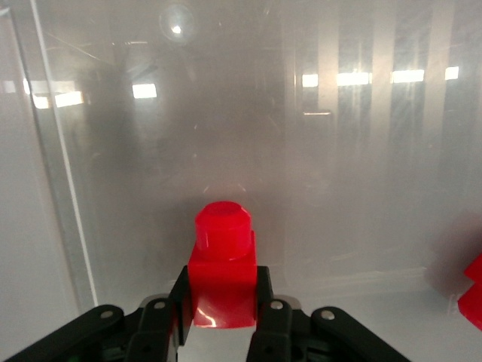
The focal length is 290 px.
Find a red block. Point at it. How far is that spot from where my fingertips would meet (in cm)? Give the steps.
Where the fingertips would meet: pixel (225, 294), depth ≈ 16.4 cm
Red block: pixel (221, 265), depth ≈ 12.4 cm
Forward = object depth - fingertip depth = 12.4 - 16.4 = -4.0 cm
Right of the fingertips ≈ 0.1 cm
Down from the fingertips ≈ -2.8 cm
Distance = √(forward² + right² + down²) = √((-4.0)² + 0.1² + (-2.8)²) = 4.9 cm
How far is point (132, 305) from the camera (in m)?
0.175
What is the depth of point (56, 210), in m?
0.158
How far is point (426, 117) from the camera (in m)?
0.154
